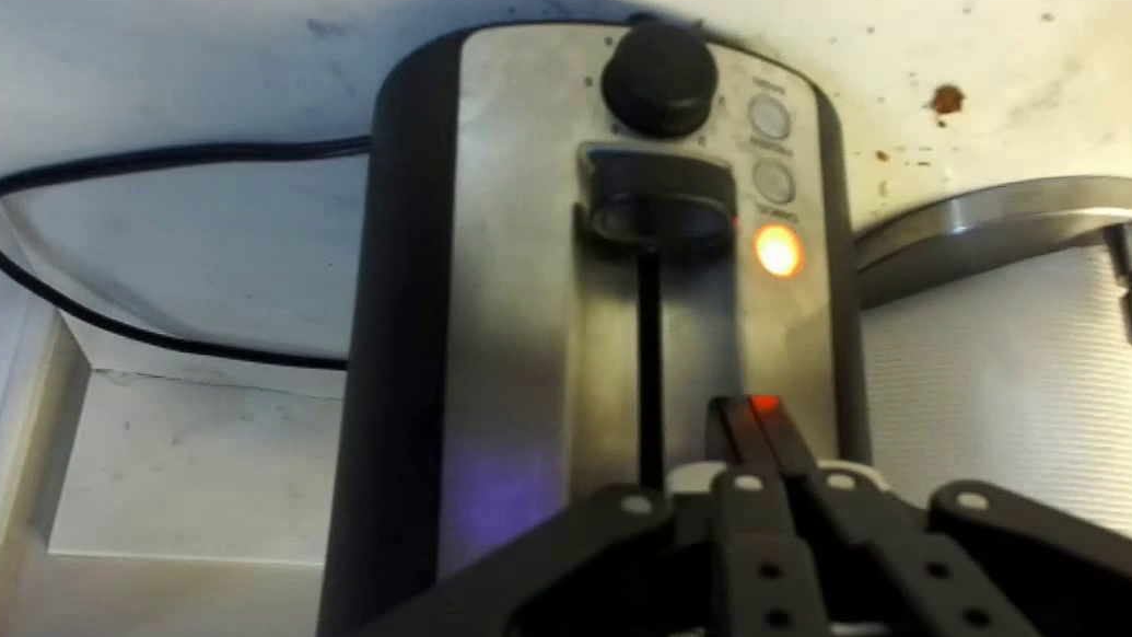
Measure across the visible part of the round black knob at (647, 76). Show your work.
Physical span ≈ 2.9 cm
Edges: (604, 65), (714, 95)
Apparent span = √((714 − 604)² + (95 − 65)²) = 114 px
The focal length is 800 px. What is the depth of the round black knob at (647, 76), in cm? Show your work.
Distance from the camera = focal length × physical span / apparent span = 800 × 2.9 / 114 = 20.4 cm
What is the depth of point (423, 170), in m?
0.203
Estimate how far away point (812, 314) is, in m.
0.209
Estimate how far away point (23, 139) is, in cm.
28.5
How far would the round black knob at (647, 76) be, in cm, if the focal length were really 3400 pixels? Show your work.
Distance from the camera = focal length × physical span / apparent span = 3400 × 2.9 / 114 = 86.5 cm
